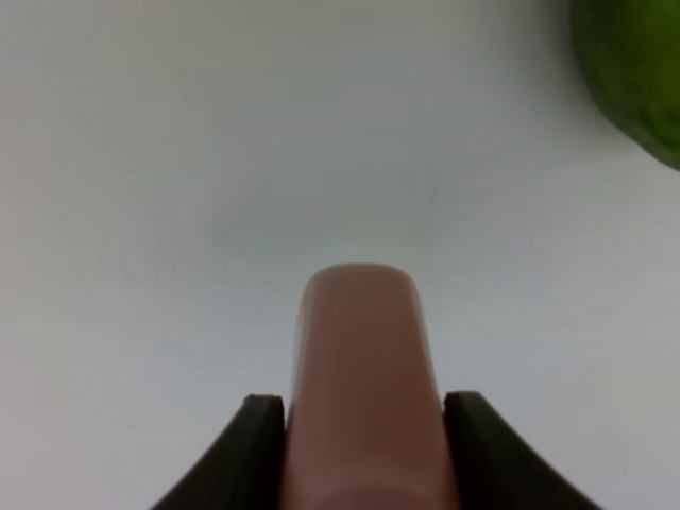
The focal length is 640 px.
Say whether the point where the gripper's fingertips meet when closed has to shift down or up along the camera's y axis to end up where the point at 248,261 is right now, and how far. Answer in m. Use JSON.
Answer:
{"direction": "up", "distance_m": 0.029}

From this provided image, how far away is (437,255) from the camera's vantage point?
8.86 inches

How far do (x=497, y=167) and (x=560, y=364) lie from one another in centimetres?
7.8

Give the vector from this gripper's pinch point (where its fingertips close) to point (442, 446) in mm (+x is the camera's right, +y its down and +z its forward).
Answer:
(13, 1, -16)

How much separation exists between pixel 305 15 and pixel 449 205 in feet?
0.25

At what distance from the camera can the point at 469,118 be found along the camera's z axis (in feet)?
0.69

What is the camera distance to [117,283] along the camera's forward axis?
228 millimetres

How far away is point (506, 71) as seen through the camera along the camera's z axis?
0.21 meters

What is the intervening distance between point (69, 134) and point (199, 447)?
0.402 feet

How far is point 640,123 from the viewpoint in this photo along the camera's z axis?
6.79 inches

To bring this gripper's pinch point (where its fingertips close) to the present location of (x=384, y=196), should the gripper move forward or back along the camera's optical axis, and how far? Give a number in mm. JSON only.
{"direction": "forward", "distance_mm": 95}

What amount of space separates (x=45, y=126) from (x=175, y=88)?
45 millimetres

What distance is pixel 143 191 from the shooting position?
0.716 feet

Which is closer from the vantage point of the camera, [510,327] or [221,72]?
[221,72]

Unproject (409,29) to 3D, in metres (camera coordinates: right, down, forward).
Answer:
(0.020, -0.072, 0.203)

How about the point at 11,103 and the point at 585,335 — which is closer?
the point at 11,103

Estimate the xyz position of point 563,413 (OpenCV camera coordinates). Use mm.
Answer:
(82, 58, 243)

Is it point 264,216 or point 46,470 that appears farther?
point 46,470

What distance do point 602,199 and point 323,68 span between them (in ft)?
0.34

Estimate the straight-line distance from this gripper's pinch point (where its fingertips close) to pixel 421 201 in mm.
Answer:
110

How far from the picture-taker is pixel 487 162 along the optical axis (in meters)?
0.22

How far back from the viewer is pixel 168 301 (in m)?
0.23

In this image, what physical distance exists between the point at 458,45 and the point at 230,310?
118mm

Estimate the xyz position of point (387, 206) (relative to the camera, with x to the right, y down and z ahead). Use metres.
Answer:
(0.014, -0.018, 0.220)

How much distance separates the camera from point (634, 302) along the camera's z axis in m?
0.23
